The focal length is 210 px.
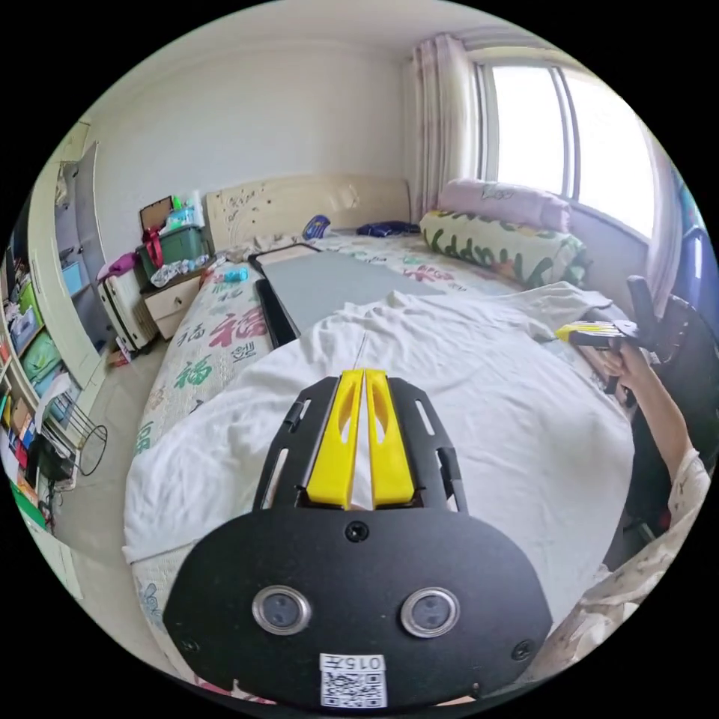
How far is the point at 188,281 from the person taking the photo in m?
1.278

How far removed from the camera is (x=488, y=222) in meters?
1.002

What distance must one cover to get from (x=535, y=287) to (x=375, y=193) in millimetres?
2265

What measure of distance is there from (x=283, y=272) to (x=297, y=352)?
793 millimetres

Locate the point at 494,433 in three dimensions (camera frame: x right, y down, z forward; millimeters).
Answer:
(219, 111, 296)

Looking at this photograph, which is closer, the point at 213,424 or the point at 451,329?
the point at 213,424

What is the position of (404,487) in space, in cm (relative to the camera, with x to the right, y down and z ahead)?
(1.4, 4.1, 6.3)

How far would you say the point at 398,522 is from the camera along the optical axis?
0.156 feet

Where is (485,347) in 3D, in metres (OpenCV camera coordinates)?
(0.298, -0.043, 0.455)

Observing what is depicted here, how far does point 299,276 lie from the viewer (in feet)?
3.096

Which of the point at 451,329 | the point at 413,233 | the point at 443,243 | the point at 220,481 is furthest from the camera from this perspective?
the point at 413,233

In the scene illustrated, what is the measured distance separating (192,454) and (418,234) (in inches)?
103.85

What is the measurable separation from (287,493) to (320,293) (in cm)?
77.0

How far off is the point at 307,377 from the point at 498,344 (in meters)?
0.460

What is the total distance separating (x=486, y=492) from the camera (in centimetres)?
23.1

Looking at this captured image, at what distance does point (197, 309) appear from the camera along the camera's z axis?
2.631 feet

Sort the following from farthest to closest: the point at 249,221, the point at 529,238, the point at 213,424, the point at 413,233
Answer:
1. the point at 413,233
2. the point at 249,221
3. the point at 529,238
4. the point at 213,424

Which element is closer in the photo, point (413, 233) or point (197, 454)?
point (197, 454)

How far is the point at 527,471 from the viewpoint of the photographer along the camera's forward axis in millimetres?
242

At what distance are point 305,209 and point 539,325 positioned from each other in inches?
93.84

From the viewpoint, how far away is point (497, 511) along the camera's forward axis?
20.9 cm

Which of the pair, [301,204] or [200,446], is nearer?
[200,446]

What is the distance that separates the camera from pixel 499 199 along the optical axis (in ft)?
2.960
